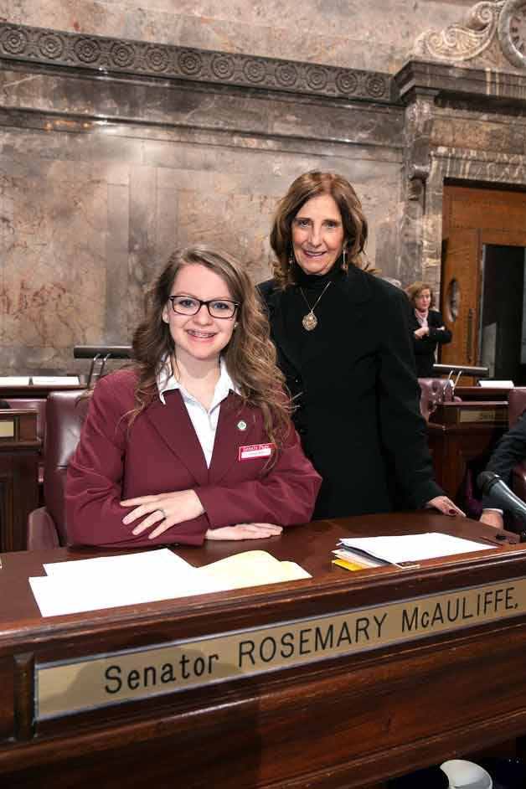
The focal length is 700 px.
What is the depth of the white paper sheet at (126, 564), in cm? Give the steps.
Endpoints: (44, 572), (184, 560)
Real size ≈ 27.9 cm
Size in the image = sqrt((184 - 44)^2 + (572 - 560)^2) = 141 px
Depth = focal length * real size / size in the image = 700 * 27.9 / 141 = 138.5 cm
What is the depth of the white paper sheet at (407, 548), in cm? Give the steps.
Endpoints: (360, 555), (496, 546)
Real size ≈ 29.1 cm
Size in the image = sqrt((496 - 360)^2 + (555 - 546)^2) = 136 px
Depth = focal length * real size / size in the image = 700 * 29.1 / 136 = 149.8 cm
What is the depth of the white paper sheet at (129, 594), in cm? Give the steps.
Endpoints: (31, 589), (221, 589)
Real size ≈ 32.6 cm
Size in the image = 221 - 31 = 190 px
Depth = focal length * real size / size in the image = 700 * 32.6 / 190 = 120.1 cm
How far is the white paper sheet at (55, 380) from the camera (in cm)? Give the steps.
Endpoints: (30, 381), (79, 381)
Real size ≈ 36.2 cm
Size in the image = 79 - 30 = 49 px
Depth = focal length * real size / size in the image = 700 * 36.2 / 49 = 517.1 cm
